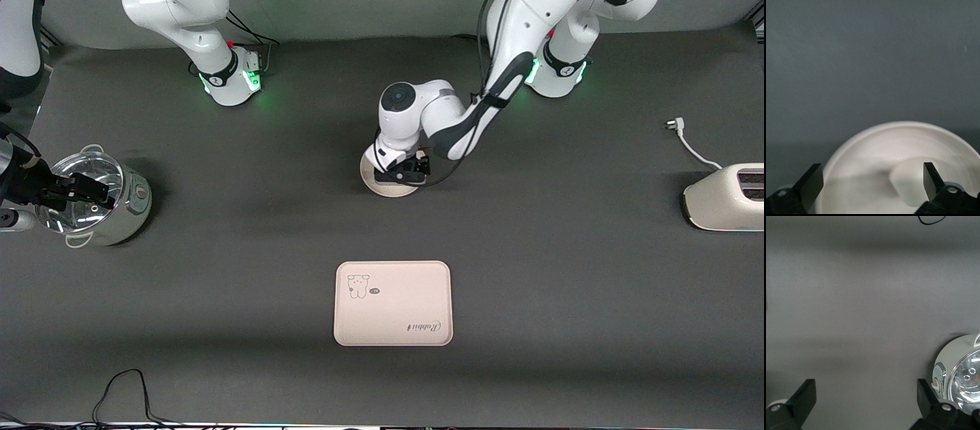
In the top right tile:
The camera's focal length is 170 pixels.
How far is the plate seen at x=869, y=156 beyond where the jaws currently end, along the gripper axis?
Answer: 4 centimetres or so.
